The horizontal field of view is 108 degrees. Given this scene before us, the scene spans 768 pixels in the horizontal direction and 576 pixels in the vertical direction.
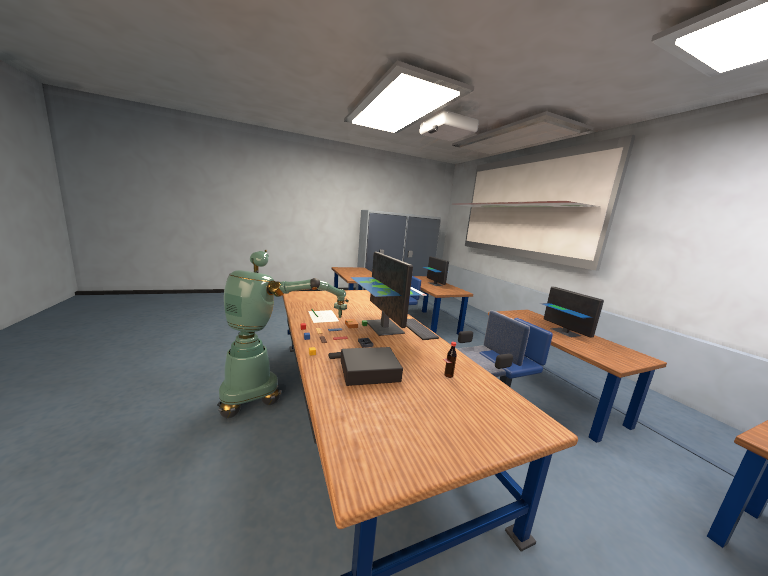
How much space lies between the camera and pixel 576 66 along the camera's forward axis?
2590 millimetres

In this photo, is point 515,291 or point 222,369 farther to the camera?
point 515,291

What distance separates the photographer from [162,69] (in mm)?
3396

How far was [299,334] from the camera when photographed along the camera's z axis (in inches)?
91.33

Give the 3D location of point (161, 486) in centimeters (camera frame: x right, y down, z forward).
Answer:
(-139.0, 124.0, 176.3)

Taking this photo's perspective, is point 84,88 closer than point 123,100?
Yes

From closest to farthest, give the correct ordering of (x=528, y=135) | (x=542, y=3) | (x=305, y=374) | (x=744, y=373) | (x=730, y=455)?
1. (x=305, y=374)
2. (x=542, y=3)
3. (x=730, y=455)
4. (x=744, y=373)
5. (x=528, y=135)

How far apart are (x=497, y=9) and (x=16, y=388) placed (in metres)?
5.00

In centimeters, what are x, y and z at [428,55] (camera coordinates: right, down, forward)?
(41.4, -216.4, 262.6)

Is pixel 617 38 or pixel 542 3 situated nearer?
pixel 542 3

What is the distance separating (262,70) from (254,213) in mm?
2952

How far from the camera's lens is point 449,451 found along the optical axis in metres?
1.26

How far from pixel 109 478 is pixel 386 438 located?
6.175ft

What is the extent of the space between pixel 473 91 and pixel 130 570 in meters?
4.66

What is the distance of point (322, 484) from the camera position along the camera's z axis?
1871mm

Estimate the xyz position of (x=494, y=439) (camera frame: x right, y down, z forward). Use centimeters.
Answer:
(53.1, 72.8, 135.5)

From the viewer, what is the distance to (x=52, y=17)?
2565 mm

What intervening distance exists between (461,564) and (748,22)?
3598 millimetres

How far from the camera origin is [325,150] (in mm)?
5912

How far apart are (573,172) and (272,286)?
179.40 inches

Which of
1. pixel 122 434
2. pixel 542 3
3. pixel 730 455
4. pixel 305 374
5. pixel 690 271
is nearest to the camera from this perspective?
pixel 305 374

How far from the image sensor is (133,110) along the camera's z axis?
4646 millimetres

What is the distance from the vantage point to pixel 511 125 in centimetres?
387.7
